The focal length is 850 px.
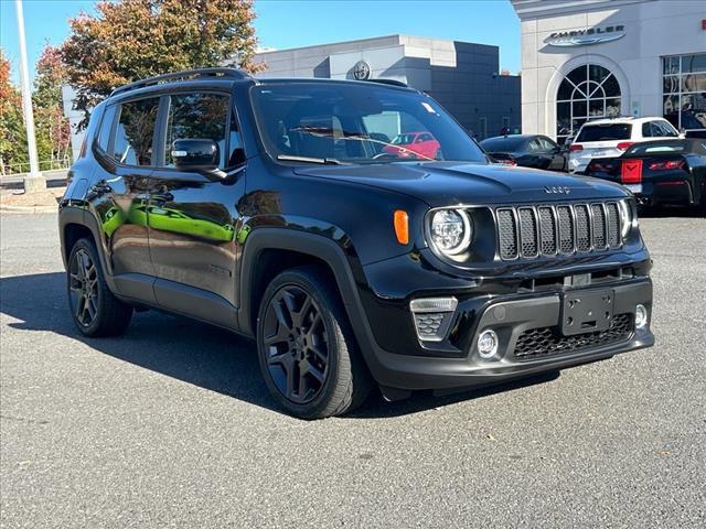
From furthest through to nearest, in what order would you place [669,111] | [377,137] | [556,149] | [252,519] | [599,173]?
[669,111] → [556,149] → [599,173] → [377,137] → [252,519]

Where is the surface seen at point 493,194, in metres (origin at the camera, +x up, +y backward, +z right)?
(0.35, -4.22, 0.70)

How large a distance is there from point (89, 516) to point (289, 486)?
866 millimetres

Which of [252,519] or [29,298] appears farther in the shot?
[29,298]

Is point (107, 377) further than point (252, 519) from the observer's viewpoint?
Yes

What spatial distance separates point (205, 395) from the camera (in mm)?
5281

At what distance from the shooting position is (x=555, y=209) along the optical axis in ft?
14.3

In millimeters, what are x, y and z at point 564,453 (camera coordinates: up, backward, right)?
(-904, -4062, 1009)

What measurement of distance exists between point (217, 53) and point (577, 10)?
13.4 metres

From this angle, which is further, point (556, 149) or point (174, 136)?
point (556, 149)

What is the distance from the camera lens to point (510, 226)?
13.8 ft

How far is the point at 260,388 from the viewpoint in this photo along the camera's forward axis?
17.6 ft

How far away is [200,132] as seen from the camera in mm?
5645

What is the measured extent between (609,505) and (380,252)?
5.00 feet

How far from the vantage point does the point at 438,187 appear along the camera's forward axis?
167 inches

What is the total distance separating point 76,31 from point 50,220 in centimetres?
920

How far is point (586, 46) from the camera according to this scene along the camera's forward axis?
3123 centimetres

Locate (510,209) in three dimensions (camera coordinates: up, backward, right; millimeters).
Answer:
(270, -4207, 778)

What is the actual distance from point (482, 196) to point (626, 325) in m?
1.16

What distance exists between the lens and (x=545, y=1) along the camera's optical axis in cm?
3161

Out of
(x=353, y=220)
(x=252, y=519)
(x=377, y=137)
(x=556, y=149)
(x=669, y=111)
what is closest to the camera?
(x=252, y=519)

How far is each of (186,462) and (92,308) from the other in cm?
305

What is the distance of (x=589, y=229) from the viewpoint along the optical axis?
14.7 ft
